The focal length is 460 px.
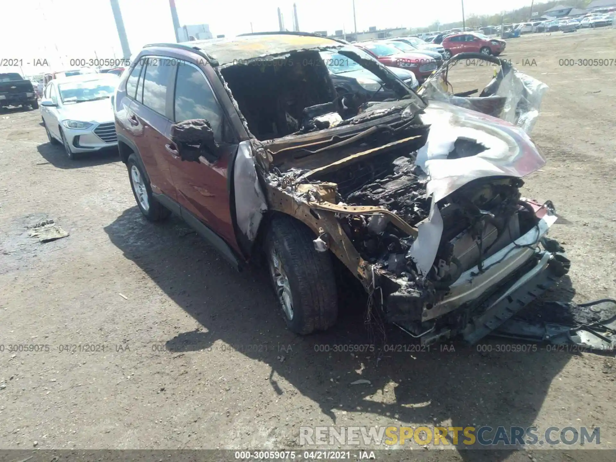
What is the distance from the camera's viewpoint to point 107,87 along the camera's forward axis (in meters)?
10.7

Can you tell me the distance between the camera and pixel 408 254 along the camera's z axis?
107 inches

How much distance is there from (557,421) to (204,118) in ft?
10.7

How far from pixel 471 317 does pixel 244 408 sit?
1555mm

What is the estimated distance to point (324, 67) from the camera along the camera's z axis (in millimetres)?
4926

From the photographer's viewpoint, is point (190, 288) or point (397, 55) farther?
point (397, 55)

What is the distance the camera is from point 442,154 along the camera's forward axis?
331 cm

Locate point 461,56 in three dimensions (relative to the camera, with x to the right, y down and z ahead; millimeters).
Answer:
(1625, -1845, 4816)

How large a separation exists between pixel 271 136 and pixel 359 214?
183 cm

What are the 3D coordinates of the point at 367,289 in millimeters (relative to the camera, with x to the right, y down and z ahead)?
(355, 345, 2699)

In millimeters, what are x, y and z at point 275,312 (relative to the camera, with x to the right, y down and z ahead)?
(-273, 685, 3818)

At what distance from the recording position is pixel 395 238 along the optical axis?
2.91m

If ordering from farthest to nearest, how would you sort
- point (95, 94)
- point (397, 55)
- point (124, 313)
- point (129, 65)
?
point (397, 55)
point (95, 94)
point (129, 65)
point (124, 313)

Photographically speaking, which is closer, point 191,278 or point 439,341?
point 439,341

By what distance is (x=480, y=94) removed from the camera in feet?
17.6

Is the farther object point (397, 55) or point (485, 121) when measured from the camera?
point (397, 55)

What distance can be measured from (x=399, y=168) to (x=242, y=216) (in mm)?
1273

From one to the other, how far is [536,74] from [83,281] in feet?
52.9

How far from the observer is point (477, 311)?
297cm

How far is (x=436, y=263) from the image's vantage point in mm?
2645

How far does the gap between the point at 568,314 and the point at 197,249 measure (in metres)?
3.63

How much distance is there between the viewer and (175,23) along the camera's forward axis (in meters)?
38.8

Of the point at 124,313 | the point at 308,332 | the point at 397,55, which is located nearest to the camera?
the point at 308,332
